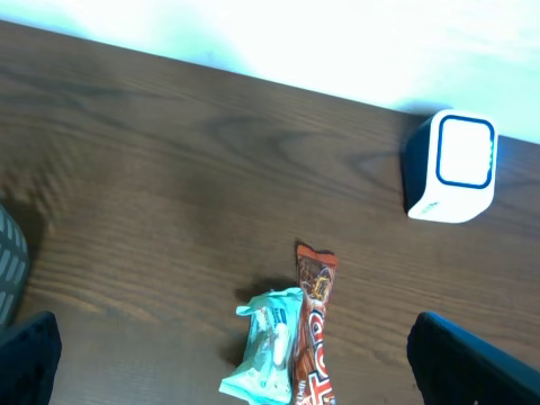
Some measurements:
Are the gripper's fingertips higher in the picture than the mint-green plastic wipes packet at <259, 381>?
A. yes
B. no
A.
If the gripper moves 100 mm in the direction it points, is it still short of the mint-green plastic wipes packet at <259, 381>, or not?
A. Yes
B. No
A.
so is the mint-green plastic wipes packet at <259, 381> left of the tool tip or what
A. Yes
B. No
B.
